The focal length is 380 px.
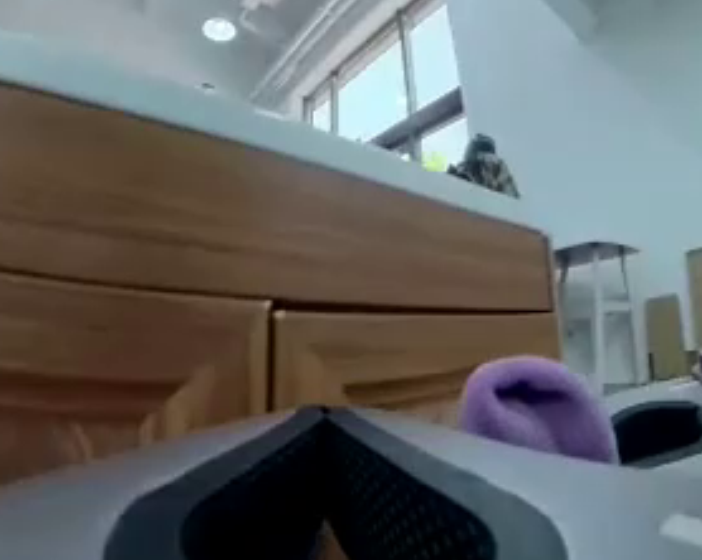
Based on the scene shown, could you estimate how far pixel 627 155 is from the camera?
2197 millimetres

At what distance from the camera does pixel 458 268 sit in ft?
0.83

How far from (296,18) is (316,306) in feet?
22.04

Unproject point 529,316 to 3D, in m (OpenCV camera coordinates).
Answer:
(0.146, 0.033, 0.303)

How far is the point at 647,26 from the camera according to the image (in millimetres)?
1954

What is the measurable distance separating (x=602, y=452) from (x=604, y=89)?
311.2 cm

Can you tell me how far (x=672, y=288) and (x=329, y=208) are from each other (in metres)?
2.69

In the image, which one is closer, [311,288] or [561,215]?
[311,288]

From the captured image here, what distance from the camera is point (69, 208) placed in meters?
0.12

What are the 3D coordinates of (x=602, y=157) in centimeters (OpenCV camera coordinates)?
(177.9, -80.3, 233.2)

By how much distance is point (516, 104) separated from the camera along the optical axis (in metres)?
2.86

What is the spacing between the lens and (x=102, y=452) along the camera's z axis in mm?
124

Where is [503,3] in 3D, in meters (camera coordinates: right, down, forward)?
(1.489, -2.533, 2.881)

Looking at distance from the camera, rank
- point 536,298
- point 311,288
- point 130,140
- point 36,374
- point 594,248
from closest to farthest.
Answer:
point 36,374
point 130,140
point 311,288
point 536,298
point 594,248

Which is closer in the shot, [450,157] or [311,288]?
[311,288]

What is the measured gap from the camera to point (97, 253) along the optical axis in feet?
0.41

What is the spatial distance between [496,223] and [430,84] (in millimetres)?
4536

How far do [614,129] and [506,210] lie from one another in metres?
2.77

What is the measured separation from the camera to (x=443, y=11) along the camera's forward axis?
394.3 centimetres

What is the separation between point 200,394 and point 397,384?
10.7cm

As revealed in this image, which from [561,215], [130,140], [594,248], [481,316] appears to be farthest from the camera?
[561,215]

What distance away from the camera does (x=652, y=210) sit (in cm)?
208.8

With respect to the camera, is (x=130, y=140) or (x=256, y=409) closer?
(x=130, y=140)
